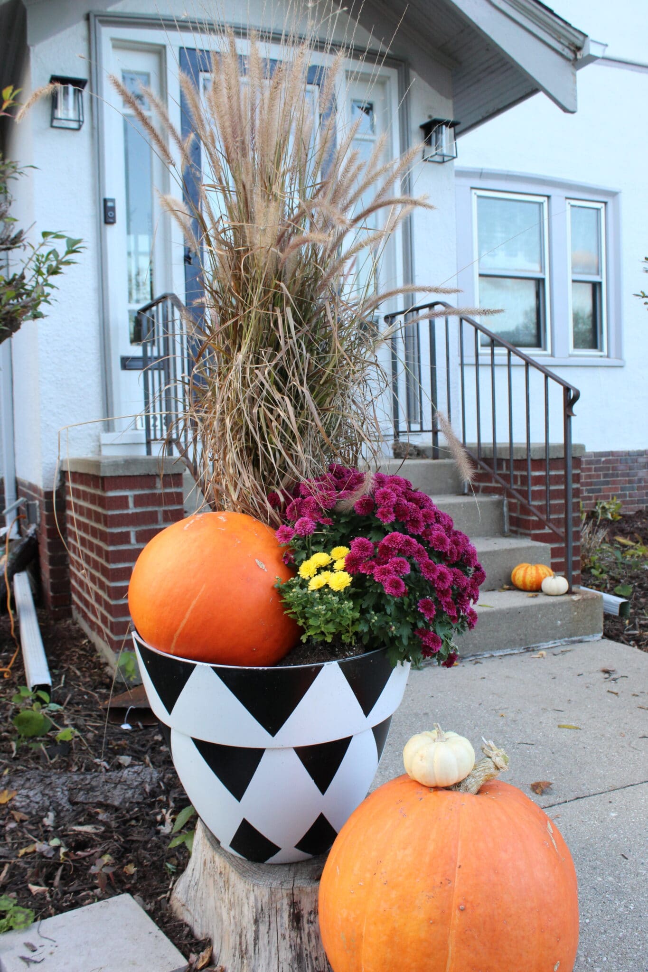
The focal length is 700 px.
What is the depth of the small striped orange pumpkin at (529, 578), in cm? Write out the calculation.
Edge pixels: (511, 572), (553, 575)
Physical span ≈ 20.3 cm
Span in pixels = sqrt((553 - 511)^2 + (575 - 572)^2) = 42 px
Depth = focal length * physical span / span in pixels = 700 * 20.3 / 42 = 338.3 cm
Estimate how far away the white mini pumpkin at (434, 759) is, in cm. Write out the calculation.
Edge pixels: (402, 756), (475, 756)
Physical span ≈ 11.9 cm
Span in pixels = 475 - 402 = 73 px
Depth = focal length * physical span / span in pixels = 700 * 11.9 / 73 = 114.1 cm
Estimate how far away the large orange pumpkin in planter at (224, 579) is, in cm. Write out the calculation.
Edge pixels: (131, 575), (291, 575)
Physical span ≈ 30.4 cm
Span in pixels = 291 - 131 = 160 px
Depth = focal length * physical span / span in pixels = 700 * 30.4 / 160 = 133.0 cm
